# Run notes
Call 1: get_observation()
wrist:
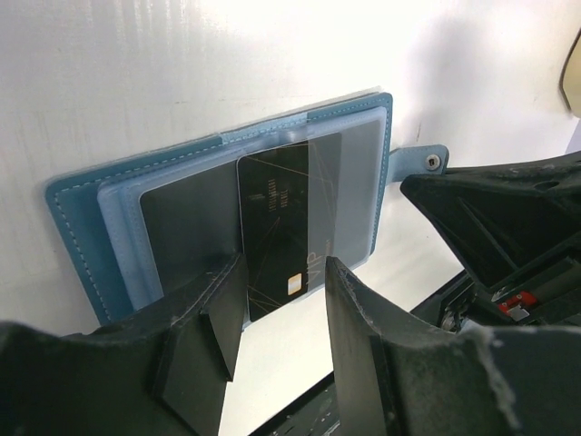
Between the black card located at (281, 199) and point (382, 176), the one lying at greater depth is point (382, 176).
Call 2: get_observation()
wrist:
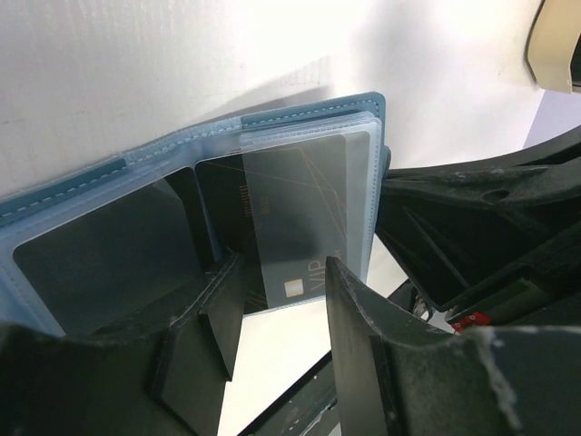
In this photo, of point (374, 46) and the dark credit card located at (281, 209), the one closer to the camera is the dark credit card located at (281, 209).
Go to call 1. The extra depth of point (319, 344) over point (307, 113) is 10 centimeters.
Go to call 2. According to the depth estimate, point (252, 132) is 13 centimeters from the camera.
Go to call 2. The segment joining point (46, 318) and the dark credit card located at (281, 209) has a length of 9 centimeters.
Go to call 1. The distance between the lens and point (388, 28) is 17 centimeters.
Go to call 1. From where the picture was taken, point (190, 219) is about 13 centimeters away.
